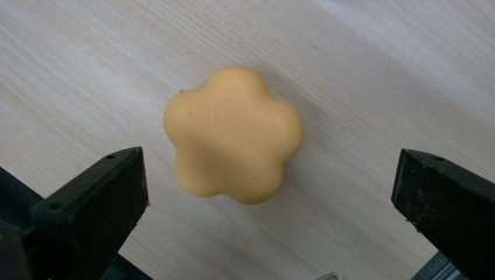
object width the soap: 6.2 centimeters
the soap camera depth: 10.9 centimeters
